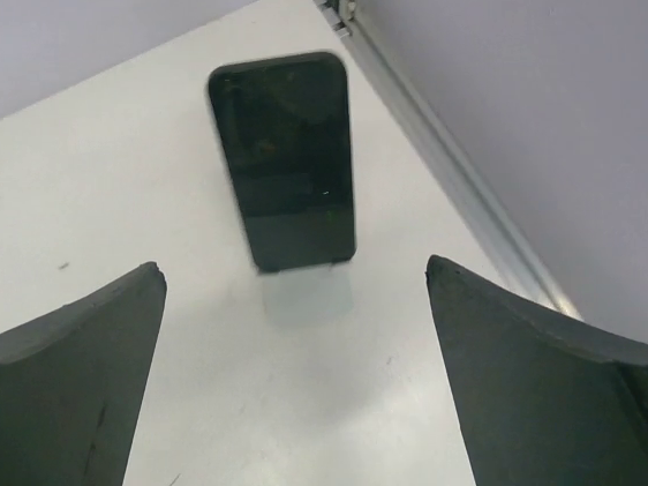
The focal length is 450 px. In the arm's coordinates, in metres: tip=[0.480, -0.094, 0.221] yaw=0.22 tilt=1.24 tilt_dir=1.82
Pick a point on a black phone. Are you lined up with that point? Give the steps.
Black phone: at (281, 109)
Spot straight below the gripper: (320, 334)
Gap right in the image ≈ -0.012 m
Gap up in the image ≈ 0.098 m
Image right, in the arm's axes = (cos(yaw), sin(yaw)) = (cos(0.22), sin(0.22)) = (0.976, 0.218)
Image up, in the arm's axes = (-sin(yaw), cos(yaw)) = (-0.218, 0.976)
Move = gap right × image right + gap up × image up = -0.012 × (0.976, 0.218) + 0.098 × (-0.218, 0.976) = (-0.033, 0.093) m
Target = tip + move = (0.480, -0.094) + (-0.033, 0.093) = (0.447, -0.001) m
Length of the move = √((-0.033)² + 0.093²) = 0.099 m
Lined up (within 0.02 m)? 0.099 ≥ 0.02, so no
